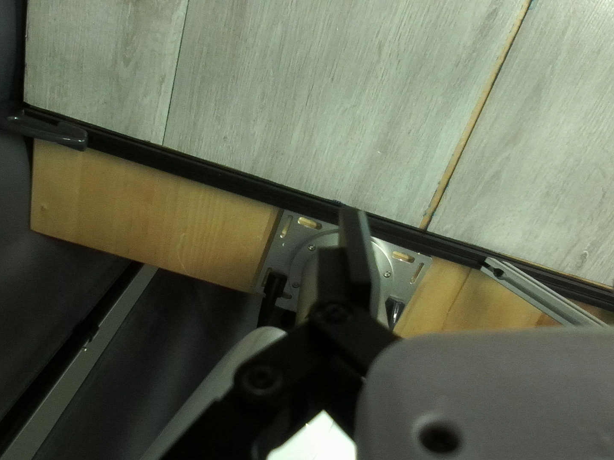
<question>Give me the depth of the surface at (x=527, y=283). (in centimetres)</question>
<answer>50.0 cm.</answer>
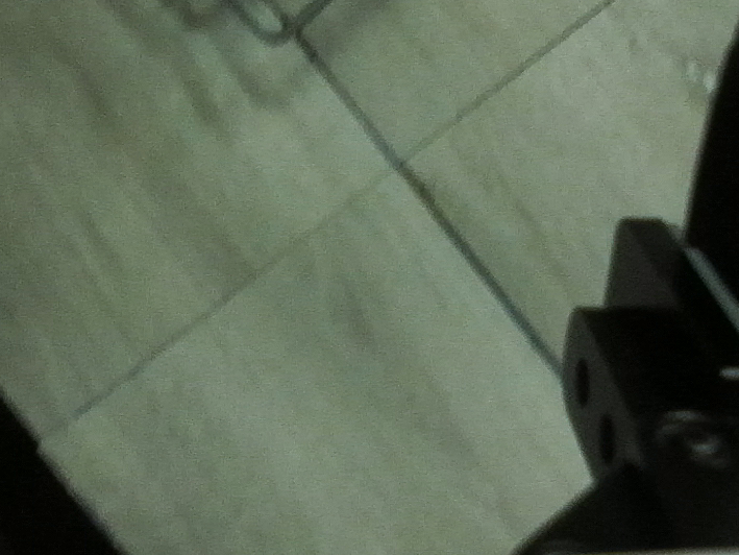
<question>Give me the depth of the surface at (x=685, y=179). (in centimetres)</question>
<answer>38.1 cm.</answer>
